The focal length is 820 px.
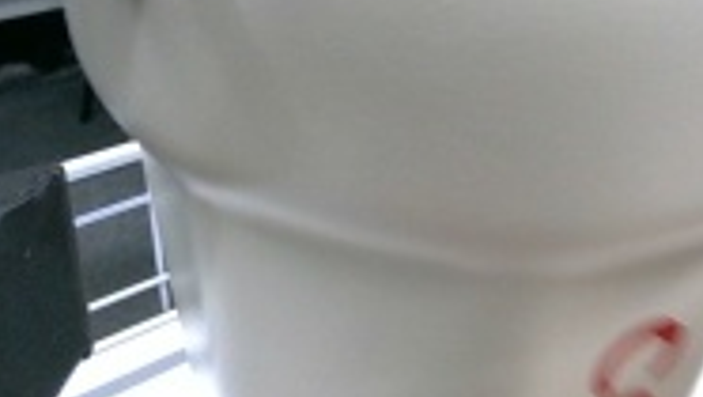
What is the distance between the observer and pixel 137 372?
198mm

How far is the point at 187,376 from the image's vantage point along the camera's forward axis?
199 millimetres

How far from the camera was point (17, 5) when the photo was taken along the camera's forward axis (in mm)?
1762

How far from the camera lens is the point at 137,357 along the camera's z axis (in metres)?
0.201
